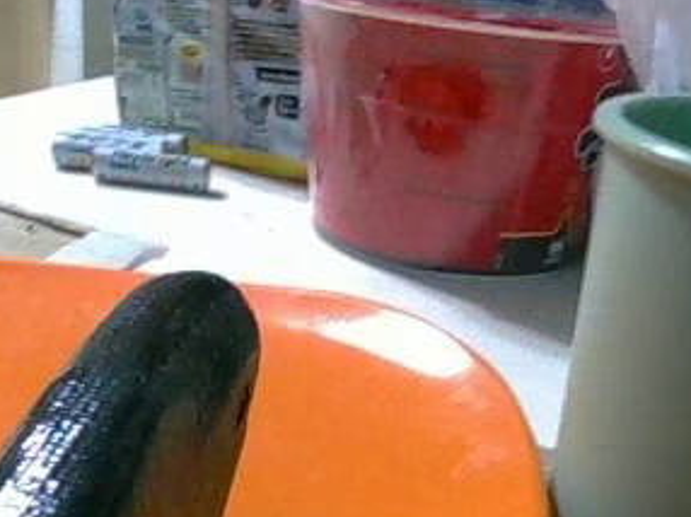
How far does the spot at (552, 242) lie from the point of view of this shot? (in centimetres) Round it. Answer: 33 cm
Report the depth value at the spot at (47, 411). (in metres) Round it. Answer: 0.07 m
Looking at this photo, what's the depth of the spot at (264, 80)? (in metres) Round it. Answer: 0.42 m
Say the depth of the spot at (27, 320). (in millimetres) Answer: 235 mm
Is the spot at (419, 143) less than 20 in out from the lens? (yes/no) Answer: Yes
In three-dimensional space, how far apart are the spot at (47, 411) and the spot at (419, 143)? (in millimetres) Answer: 246 mm
